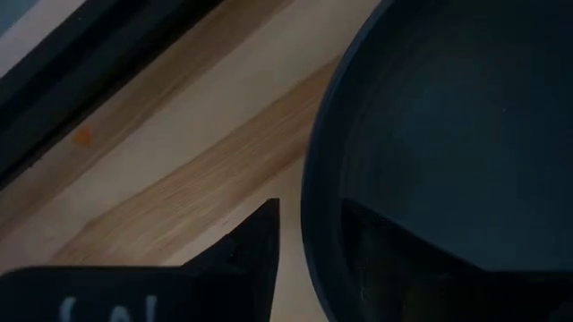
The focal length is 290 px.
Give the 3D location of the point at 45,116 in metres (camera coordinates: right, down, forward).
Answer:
(-0.086, -0.017, 0.101)

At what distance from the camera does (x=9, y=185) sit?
11.5 centimetres

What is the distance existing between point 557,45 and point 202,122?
132 millimetres

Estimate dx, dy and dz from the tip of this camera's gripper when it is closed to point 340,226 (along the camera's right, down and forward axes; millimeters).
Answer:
(10, 5, 0)

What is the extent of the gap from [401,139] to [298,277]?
73 millimetres

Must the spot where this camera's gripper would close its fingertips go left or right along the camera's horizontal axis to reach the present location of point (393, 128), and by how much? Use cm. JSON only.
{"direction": "right", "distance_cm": 2.9}

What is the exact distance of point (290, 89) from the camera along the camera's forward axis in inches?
4.32

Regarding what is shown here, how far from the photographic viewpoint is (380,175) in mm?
112

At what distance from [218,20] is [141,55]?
30 mm

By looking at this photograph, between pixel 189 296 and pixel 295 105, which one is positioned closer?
pixel 189 296

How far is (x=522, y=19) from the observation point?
0.10m

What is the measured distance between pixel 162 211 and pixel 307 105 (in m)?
0.07

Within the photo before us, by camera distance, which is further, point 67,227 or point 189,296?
point 67,227

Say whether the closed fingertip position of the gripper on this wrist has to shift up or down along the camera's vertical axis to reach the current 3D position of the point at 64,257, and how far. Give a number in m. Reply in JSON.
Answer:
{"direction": "down", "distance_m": 0.021}

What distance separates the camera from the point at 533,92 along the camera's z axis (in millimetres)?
106

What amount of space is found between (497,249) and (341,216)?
6.8cm

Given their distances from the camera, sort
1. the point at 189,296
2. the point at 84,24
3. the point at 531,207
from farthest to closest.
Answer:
the point at 531,207, the point at 84,24, the point at 189,296

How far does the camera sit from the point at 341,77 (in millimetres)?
94

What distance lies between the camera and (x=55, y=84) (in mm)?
99

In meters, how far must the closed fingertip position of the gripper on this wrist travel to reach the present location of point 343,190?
0.01

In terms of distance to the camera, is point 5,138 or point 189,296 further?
point 5,138

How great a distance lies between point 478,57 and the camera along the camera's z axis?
103 mm

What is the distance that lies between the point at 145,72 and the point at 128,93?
1.1 centimetres

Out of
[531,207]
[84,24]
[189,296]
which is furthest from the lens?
[531,207]

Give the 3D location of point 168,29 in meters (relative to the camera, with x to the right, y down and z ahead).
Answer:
(-0.042, -0.047, 0.102)

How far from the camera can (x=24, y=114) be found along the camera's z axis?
0.10 m

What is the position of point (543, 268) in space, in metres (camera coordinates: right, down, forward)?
(0.105, 0.043, 0.119)
